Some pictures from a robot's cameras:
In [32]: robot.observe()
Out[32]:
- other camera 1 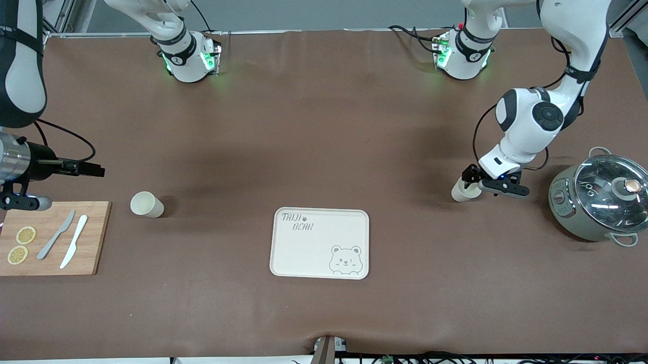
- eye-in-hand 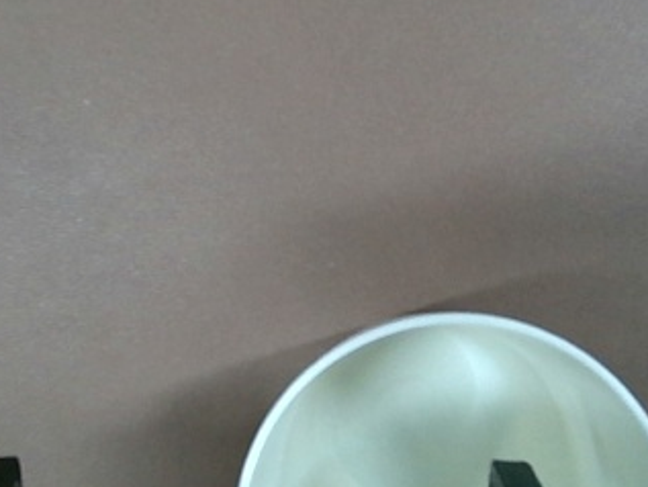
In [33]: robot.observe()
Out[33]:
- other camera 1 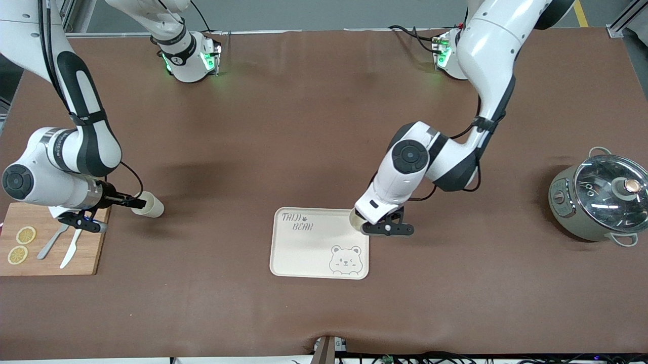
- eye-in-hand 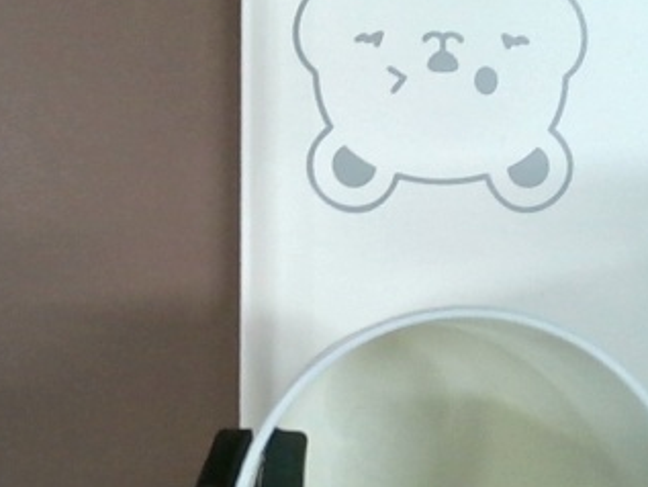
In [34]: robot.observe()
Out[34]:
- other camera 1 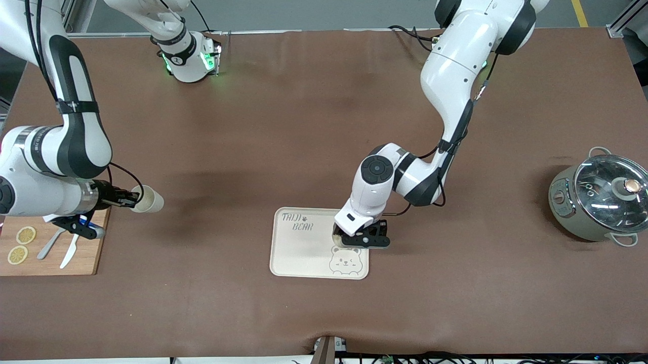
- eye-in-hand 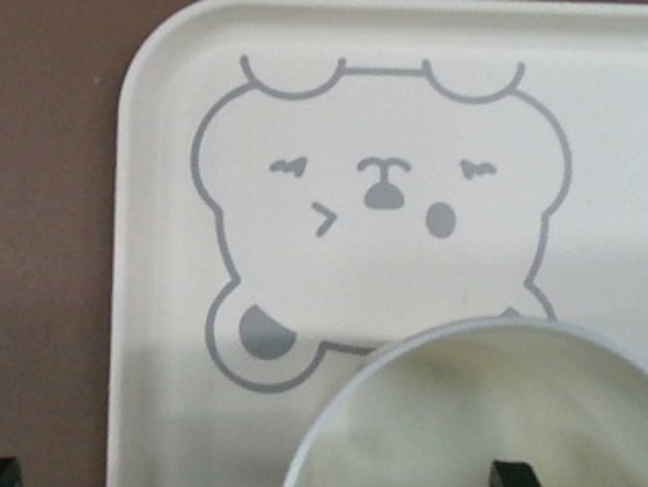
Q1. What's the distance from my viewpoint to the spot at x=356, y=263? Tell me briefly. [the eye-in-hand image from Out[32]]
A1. Depth: 22.0 centimetres.

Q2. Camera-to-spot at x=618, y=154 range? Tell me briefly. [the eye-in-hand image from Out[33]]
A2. 28.3 centimetres, roughly.

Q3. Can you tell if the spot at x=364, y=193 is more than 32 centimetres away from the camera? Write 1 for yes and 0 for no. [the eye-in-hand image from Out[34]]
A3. 0

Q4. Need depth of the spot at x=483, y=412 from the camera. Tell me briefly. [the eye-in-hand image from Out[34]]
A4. The depth is 21.1 centimetres.

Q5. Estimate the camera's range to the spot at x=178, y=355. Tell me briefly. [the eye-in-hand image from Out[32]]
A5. That's 22.0 centimetres.

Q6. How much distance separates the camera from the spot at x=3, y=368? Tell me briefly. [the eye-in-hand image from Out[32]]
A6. 22.0 centimetres.

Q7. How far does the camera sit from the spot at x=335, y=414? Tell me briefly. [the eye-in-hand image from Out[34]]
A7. It's 20.9 centimetres away.

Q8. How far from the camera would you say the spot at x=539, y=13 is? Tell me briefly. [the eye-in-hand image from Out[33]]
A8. I'd say 27.7 centimetres.

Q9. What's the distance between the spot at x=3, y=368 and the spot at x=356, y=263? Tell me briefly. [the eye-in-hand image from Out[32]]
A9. Roughly 10.3 centimetres.

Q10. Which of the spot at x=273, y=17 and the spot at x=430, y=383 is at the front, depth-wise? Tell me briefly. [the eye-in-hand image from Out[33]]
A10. Looks like the spot at x=430, y=383.

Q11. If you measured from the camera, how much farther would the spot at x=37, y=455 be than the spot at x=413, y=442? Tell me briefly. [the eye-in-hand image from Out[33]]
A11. I'd say 6.3 centimetres.

